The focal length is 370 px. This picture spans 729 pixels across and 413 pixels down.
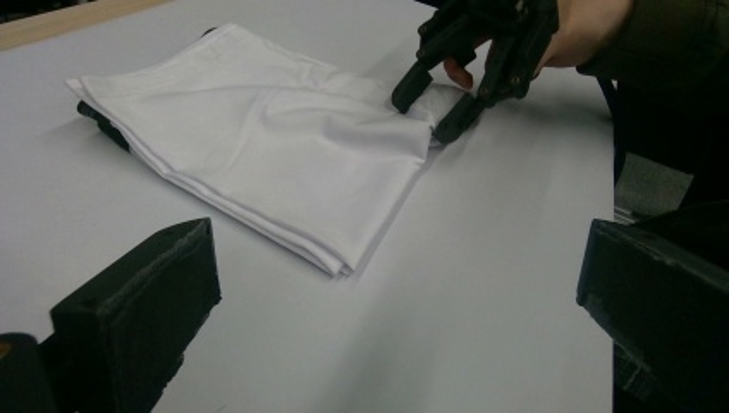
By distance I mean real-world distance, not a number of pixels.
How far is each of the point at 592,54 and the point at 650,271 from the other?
0.327 m

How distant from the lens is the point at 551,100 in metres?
0.404

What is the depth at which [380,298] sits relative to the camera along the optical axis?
0.696ft

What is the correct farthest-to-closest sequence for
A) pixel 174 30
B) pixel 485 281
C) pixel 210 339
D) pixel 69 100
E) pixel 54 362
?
pixel 174 30 > pixel 69 100 > pixel 485 281 > pixel 210 339 > pixel 54 362

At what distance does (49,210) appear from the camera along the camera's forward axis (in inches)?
8.56

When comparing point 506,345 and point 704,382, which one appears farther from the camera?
point 506,345

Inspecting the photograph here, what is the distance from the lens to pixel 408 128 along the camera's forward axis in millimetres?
289

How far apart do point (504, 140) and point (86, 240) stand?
1.060ft

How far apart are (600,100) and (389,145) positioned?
0.292 metres

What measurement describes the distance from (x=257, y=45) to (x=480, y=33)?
0.196 m

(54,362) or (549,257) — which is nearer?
(54,362)

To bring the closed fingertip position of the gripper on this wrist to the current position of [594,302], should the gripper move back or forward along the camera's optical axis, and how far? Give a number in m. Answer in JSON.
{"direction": "back", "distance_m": 0.027}

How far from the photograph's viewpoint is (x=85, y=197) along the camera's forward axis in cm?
22.8

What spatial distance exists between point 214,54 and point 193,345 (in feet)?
0.801

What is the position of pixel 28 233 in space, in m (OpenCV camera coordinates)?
(-0.187, 0.015, 0.206)

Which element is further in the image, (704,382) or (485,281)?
(485,281)

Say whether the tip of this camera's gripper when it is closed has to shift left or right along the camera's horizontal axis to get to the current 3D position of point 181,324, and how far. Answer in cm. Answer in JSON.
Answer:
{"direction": "left", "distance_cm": 4.5}

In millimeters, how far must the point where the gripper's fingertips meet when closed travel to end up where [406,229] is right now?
137

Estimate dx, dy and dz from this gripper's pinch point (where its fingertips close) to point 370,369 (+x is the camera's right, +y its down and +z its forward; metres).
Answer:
(-0.007, 0.073, 0.071)

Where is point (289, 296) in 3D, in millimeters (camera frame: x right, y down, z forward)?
(-41, 49, 204)

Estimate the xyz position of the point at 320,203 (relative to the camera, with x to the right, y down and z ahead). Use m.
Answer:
(-0.029, -0.002, 0.247)

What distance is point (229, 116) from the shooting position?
28.1cm

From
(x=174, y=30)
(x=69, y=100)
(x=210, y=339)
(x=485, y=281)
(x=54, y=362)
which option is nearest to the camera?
(x=54, y=362)

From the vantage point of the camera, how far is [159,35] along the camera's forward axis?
1.229ft

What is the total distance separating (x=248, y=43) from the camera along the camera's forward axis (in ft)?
1.103

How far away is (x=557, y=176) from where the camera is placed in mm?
315

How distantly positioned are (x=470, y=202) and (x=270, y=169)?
5.77 inches
